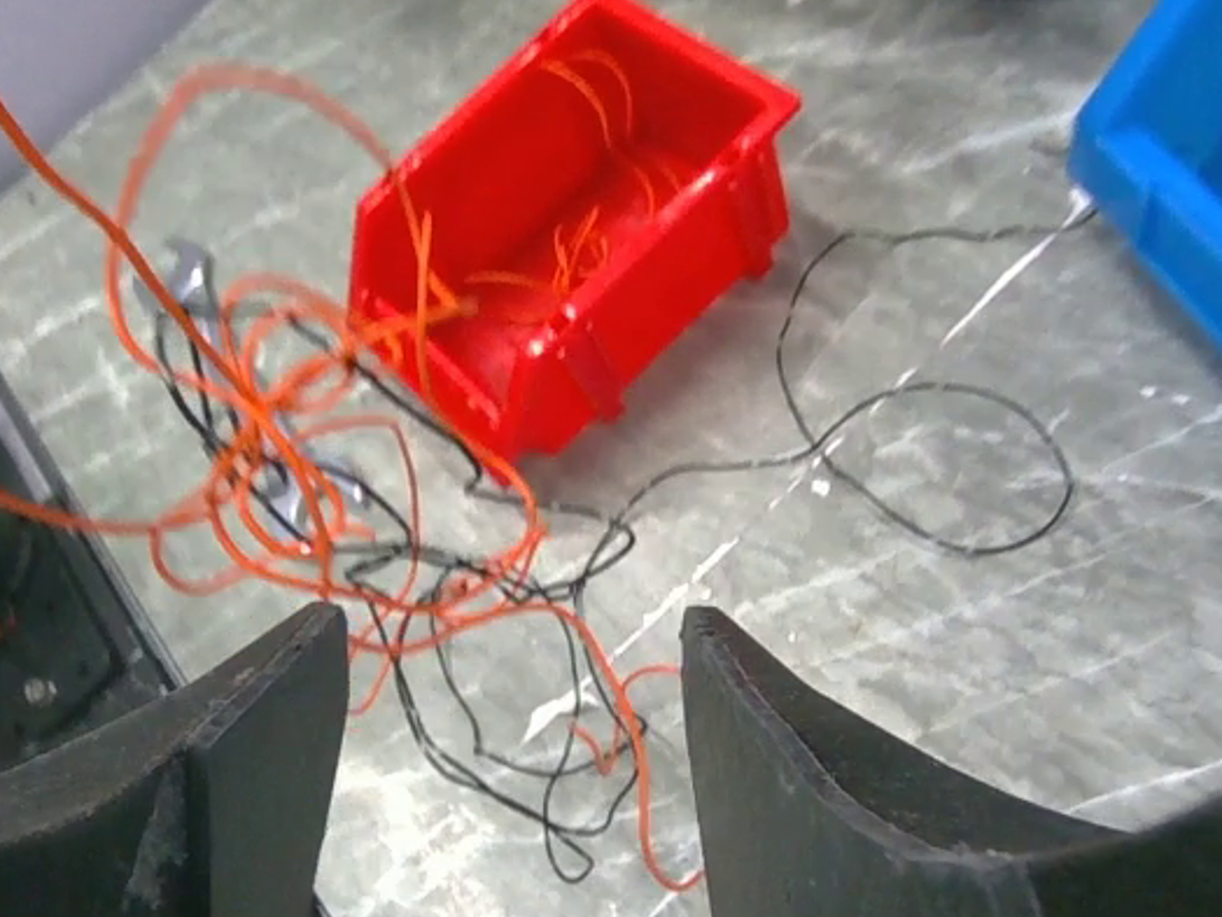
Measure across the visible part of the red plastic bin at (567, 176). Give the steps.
True span ≈ 18.5 cm
Edges: (408, 386), (739, 64)
Span in pixels = √((739 - 408)² + (386 - 64)²) = 462 px
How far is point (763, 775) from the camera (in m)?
0.09
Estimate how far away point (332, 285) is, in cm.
51.8
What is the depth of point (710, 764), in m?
0.12
